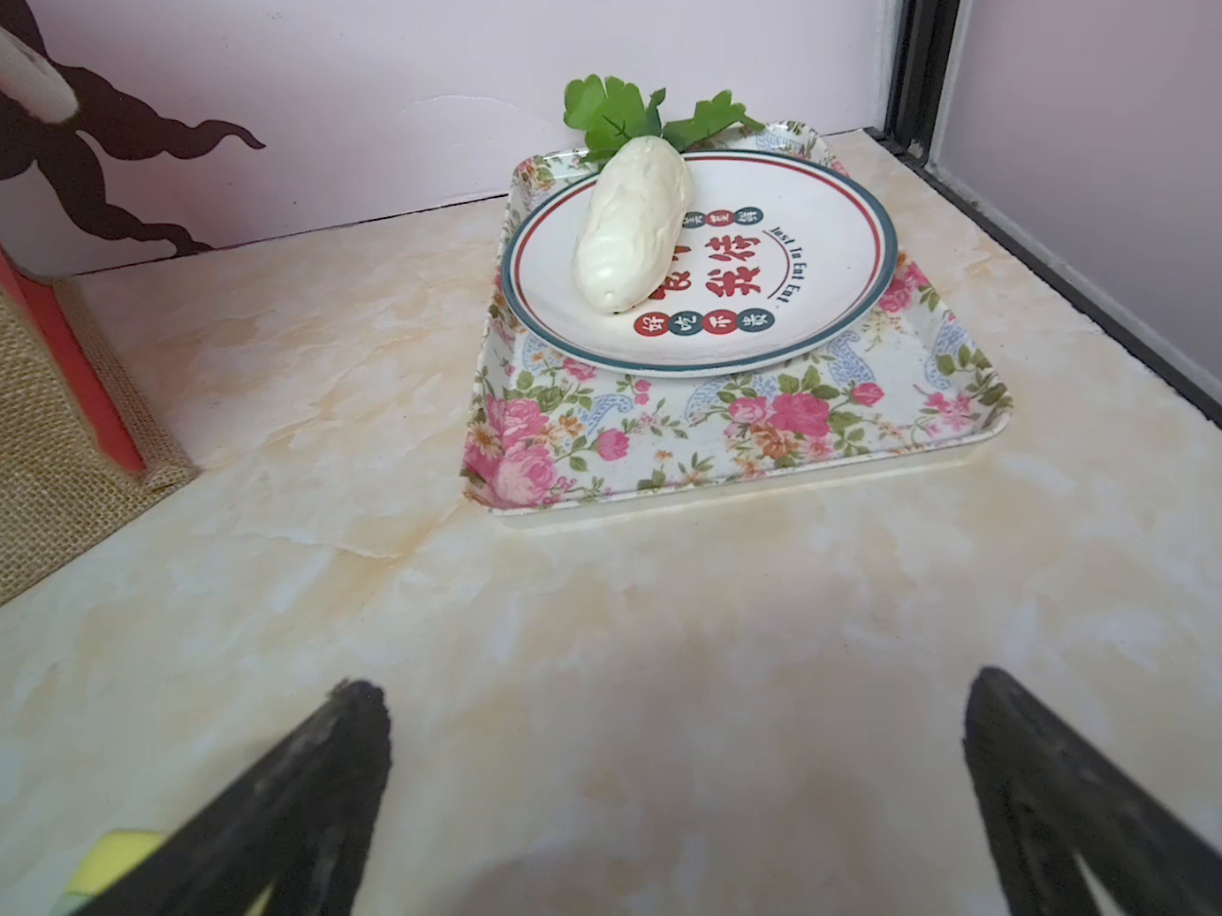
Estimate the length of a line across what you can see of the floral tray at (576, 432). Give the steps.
Actual size ~ 22.6 cm
Opposite edges: (472, 401), (988, 361)
Apparent size = sqrt((988 - 472)**2 + (401 - 361)**2) = 518 px
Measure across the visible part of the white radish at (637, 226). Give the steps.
Actual size ~ 4.5 cm
Opposite edges: (588, 209), (675, 239)
Apparent size = sqrt((675 - 588)**2 + (239 - 209)**2) = 92 px
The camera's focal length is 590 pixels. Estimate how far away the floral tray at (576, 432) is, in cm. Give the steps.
Depth = focal length * actual size / apparent size = 590 * 22.6 / 518 = 25.7 cm
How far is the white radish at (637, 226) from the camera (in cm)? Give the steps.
Depth = focal length * actual size / apparent size = 590 * 4.5 / 92 = 28.9 cm
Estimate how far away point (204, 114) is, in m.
0.412
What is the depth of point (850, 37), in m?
0.497
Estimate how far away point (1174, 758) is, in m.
0.166
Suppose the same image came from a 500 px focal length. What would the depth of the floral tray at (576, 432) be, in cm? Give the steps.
Depth = focal length * actual size / apparent size = 500 * 22.6 / 518 = 21.8 cm
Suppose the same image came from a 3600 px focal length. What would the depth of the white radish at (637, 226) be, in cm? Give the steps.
Depth = focal length * actual size / apparent size = 3600 * 4.5 / 92 = 176.1 cm
